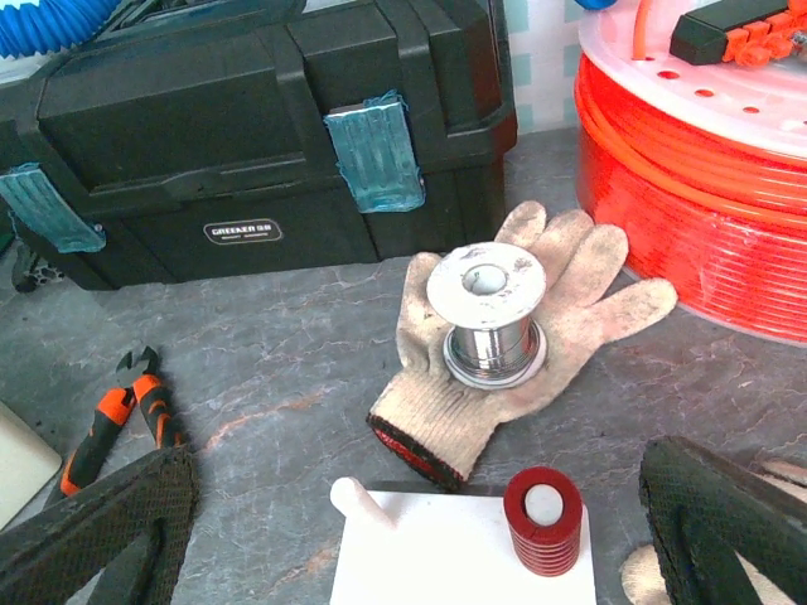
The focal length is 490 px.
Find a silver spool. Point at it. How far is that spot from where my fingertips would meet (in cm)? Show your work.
Where the fingertips would meet: pixel (404, 469), depth ≈ 9.6 cm
Silver spool: pixel (486, 289), depth ≈ 26.6 cm
Forward = object depth - fingertip depth = 26.6 - 9.6 = 17.0 cm
Right of the fingertips ≈ 4.6 cm
Down from the fingertips ≈ -3.9 cm
Straight-line distance = √(forward² + right² + down²) = √(17.0² + 4.6² + (-3.9)²) = 18.0 cm
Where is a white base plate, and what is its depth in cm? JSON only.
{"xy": [449, 553], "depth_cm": 23.0}
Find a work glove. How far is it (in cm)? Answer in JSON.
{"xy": [435, 421], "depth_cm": 27.5}
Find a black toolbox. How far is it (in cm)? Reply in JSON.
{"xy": [174, 132], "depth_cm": 30.0}
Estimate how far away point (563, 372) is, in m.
0.28
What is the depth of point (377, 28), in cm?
24.9
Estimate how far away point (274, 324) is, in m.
0.38
